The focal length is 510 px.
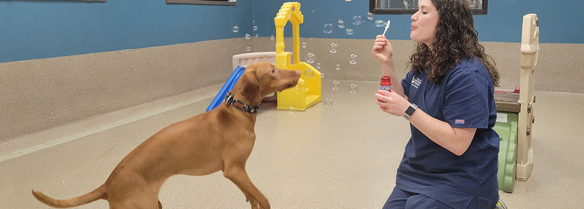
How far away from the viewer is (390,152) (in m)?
3.72

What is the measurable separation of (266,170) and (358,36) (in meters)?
4.37

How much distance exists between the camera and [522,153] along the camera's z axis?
309 cm

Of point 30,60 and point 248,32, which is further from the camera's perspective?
point 248,32

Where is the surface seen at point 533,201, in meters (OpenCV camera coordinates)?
(1.31, 0.53, 2.78)

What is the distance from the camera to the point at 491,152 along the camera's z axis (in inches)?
71.4

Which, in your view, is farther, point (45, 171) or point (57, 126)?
point (57, 126)

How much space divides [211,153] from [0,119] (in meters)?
3.13

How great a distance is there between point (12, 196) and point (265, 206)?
6.39 feet

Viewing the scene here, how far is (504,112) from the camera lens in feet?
10.4

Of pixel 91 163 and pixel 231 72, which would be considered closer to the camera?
pixel 91 163

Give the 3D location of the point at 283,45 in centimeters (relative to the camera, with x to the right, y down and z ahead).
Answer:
(-9, -57, 495)

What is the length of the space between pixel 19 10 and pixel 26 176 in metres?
1.58

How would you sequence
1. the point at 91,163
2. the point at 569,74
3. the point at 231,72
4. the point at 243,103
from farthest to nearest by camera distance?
the point at 231,72 → the point at 569,74 → the point at 91,163 → the point at 243,103

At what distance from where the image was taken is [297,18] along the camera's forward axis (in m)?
5.17

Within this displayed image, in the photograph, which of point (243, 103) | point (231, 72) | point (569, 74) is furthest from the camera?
point (231, 72)

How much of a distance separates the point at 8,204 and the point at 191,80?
12.1ft

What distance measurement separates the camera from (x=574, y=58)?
6104 mm

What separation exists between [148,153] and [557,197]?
7.63 ft

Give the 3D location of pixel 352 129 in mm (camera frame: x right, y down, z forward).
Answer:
(521, 216, 4431)

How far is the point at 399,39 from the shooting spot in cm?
702

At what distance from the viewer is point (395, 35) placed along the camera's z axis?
277 inches

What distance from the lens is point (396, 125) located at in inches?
180
